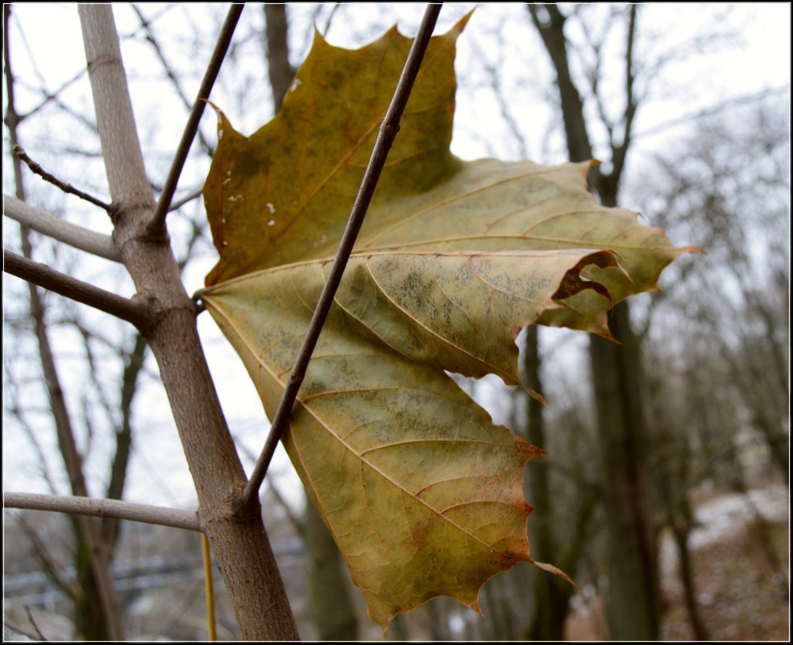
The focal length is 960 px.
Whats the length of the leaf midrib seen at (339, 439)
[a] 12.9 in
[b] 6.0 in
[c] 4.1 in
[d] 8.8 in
[c]
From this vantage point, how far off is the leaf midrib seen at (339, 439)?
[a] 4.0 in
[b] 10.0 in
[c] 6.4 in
[b]
